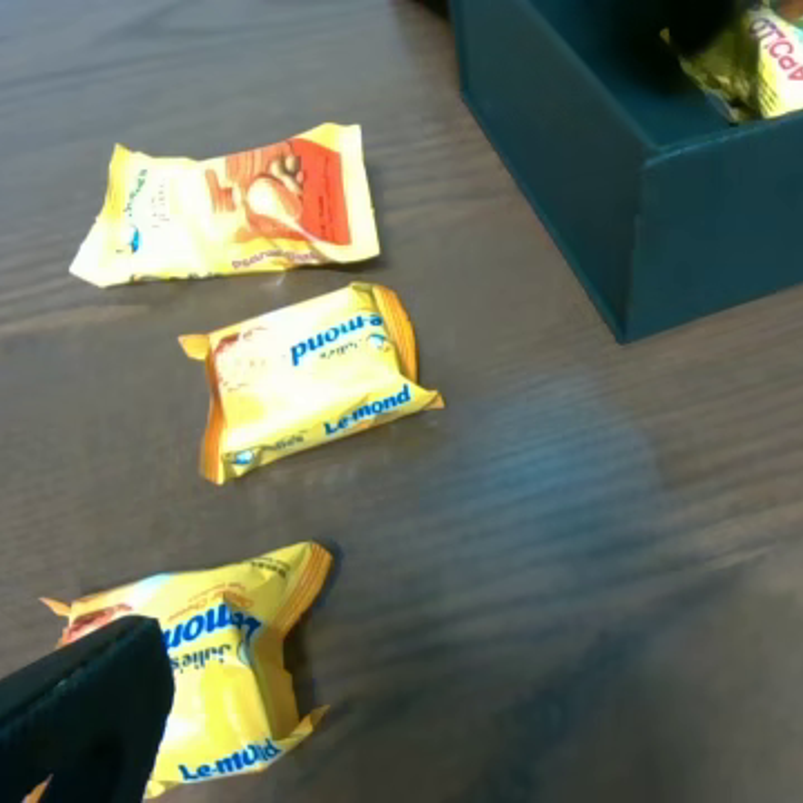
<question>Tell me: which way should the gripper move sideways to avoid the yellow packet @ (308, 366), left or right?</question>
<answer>right</answer>
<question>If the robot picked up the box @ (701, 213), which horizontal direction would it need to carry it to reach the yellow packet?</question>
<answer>left</answer>
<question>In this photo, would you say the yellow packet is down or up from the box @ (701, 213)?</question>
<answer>down</answer>
